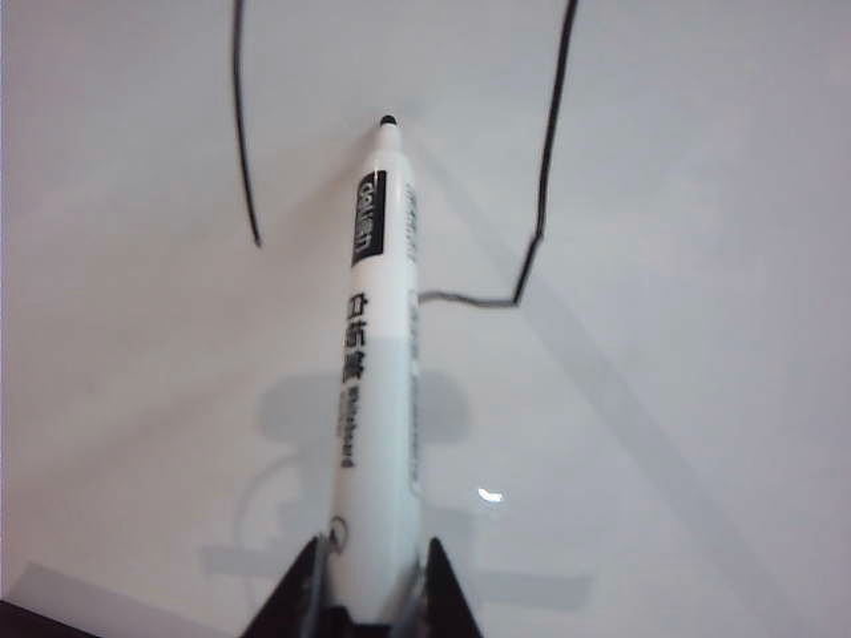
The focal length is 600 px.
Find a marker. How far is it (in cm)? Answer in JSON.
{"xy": [374, 531], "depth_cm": 9.1}
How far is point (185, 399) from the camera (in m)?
0.28
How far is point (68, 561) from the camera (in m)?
0.42
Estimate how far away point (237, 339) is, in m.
0.25
